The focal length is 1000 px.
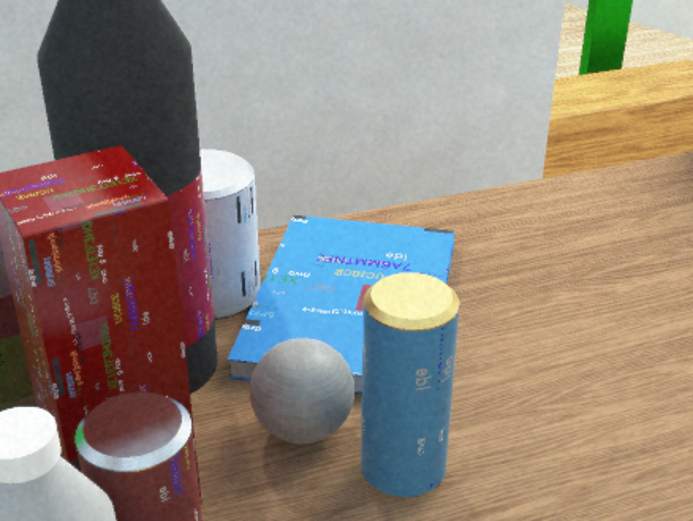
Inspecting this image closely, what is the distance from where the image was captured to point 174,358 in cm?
53.6

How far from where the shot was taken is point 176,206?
2.005 feet

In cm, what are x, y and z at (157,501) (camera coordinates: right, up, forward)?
(-8.7, -11.0, 45.8)

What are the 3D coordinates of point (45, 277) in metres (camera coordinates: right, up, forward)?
(-0.142, -0.008, 0.473)

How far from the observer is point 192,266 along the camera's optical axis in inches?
25.28

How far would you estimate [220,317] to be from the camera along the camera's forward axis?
755mm

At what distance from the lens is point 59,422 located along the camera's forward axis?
520 mm

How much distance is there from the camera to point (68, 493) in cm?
40.5

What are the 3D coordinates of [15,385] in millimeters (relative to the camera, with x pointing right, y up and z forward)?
(-215, -81, 652)

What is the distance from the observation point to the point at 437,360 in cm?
54.9

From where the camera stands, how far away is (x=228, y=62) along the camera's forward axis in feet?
3.679

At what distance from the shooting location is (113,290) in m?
0.496
